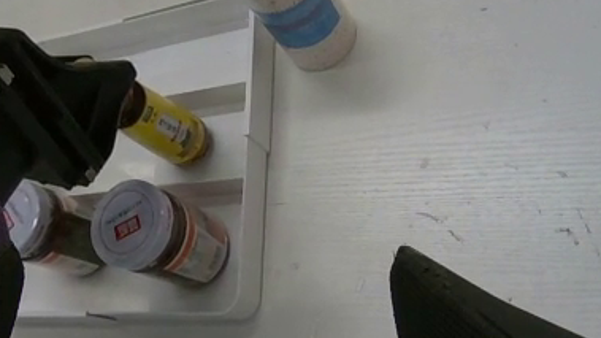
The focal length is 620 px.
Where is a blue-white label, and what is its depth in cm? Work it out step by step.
Location: (310, 23)
Edge pixels: (274, 35), (332, 4)
Size in the image = √((332 − 274)² + (35 − 4)²) = 66 px
Actual size ≈ 4.7 cm
Distance = focal length × actual size ÷ size in the image = 620 × 4.7 ÷ 66 = 44.2 cm
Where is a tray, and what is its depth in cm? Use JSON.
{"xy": [203, 54], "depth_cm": 55.7}
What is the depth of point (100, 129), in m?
0.375
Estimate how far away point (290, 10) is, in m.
0.428
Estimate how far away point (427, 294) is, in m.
0.123
